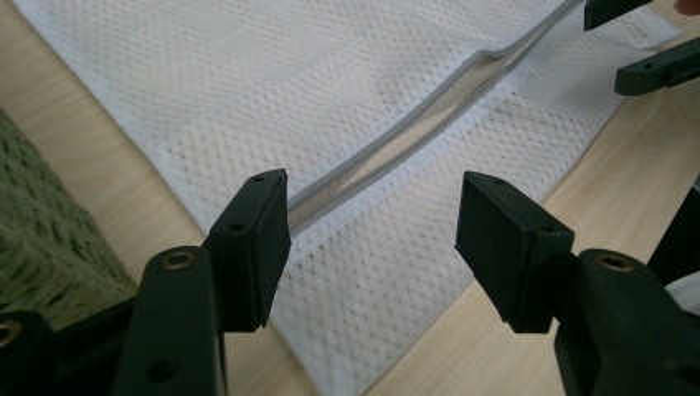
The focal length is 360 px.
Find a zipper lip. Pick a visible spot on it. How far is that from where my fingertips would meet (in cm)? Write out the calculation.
Where the fingertips would meet: pixel (381, 204), depth ≈ 11.2 cm
Zipper lip: pixel (388, 149), depth ≈ 21.8 cm
Forward = object depth - fingertip depth = 21.8 - 11.2 = 10.6 cm
Right of the fingertips ≈ 1.4 cm
Down from the fingertips ≈ -3.2 cm
Straight-line distance = √(forward² + right² + down²) = √(10.6² + 1.4² + (-3.2)²) = 11.2 cm
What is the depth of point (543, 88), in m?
0.249
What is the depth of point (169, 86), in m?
0.217
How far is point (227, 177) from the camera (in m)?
0.192
